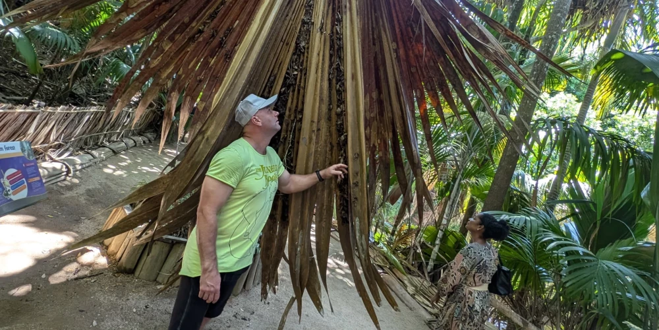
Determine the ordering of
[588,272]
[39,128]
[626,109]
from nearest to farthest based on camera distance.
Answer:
[588,272], [626,109], [39,128]

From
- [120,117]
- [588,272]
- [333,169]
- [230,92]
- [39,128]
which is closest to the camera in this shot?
[230,92]

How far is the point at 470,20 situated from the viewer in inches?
56.0

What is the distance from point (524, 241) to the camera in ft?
9.61

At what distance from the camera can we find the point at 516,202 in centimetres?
394

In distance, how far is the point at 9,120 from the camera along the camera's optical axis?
3.29 metres

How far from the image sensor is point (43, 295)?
6.84 ft

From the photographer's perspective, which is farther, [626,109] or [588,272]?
[626,109]

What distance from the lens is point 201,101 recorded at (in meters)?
1.43

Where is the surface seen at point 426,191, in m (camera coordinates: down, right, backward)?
(0.12, 0.44, -1.69)

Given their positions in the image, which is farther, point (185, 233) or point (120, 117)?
point (120, 117)

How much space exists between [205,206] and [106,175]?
13.3 feet

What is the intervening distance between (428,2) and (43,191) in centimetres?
281

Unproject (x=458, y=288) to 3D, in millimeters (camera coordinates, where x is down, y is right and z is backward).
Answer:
(842, 887, -2545)

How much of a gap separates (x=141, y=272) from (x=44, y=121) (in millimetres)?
2369

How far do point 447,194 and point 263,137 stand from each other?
340 cm

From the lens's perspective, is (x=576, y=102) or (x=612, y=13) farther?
(x=576, y=102)

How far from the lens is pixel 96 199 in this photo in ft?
12.6

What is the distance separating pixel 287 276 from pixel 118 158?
3.80 metres

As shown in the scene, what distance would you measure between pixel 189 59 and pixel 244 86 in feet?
0.86

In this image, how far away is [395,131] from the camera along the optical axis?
1.62 metres

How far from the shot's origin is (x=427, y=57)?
1.56 metres

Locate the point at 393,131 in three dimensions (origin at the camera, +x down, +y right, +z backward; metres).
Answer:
(-0.15, 0.28, -1.63)
